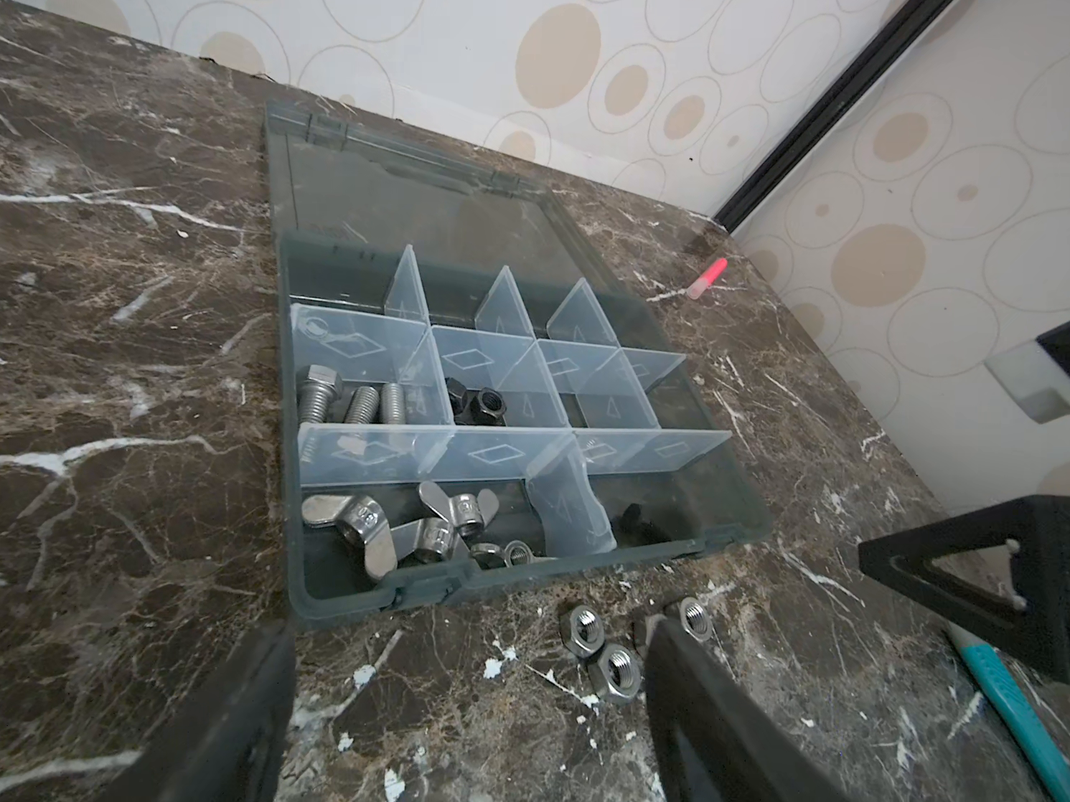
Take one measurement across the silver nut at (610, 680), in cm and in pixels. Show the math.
Real span ≈ 2.7 cm
Edges: (597, 695), (634, 655)
Apparent span = √((634 - 597)² + (695 - 655)²) = 54 px
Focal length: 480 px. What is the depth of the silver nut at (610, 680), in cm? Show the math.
Distance = focal length · real span / apparent span = 480 · 2.7 / 54 = 24.0 cm
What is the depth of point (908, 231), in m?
0.635
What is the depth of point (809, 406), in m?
0.544
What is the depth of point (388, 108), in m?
0.550
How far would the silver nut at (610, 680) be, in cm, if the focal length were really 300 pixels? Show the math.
Distance = focal length · real span / apparent span = 300 · 2.7 / 54 = 15.0 cm
